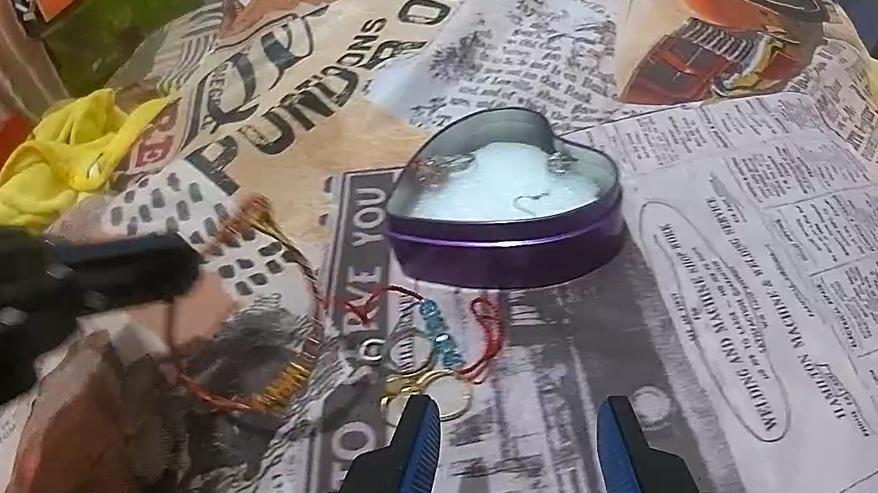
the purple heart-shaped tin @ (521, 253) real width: 98 millimeters.
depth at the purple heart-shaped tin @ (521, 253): 199 millimeters.
